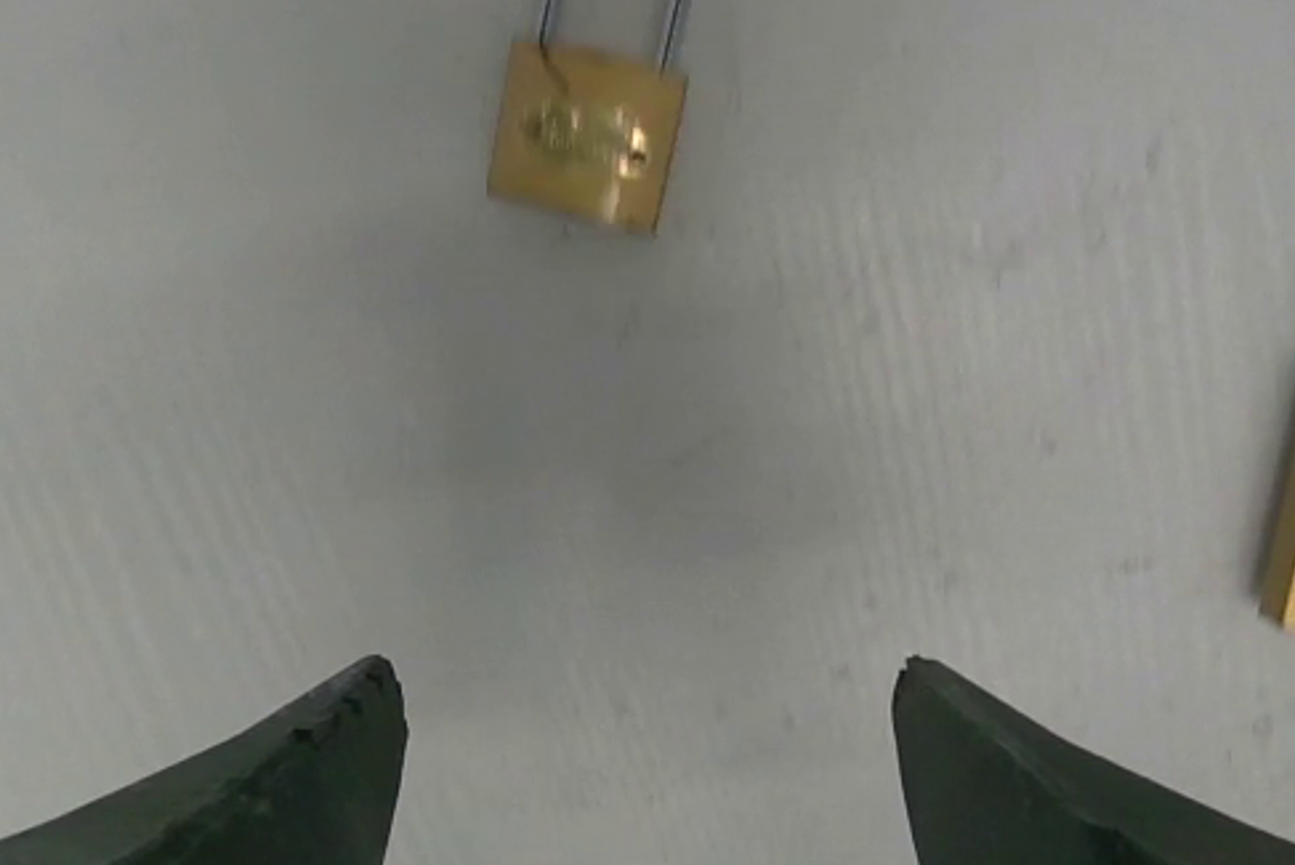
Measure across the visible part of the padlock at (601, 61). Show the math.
True size ≈ 2.8 cm
Edge pixels: (515, 45), (682, 76)
Apparent size = √((682 − 515)² + (76 − 45)²) = 170 px
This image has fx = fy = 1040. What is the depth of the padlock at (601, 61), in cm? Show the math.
Distance from the camera = focal length × true size / apparent size = 1040 × 2.8 / 170 = 17.1 cm
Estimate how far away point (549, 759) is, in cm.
21.6
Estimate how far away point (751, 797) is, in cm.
21.9
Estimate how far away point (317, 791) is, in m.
0.111
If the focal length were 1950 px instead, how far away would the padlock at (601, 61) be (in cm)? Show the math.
Distance from the camera = focal length × true size / apparent size = 1950 × 2.8 / 170 = 32.1 cm
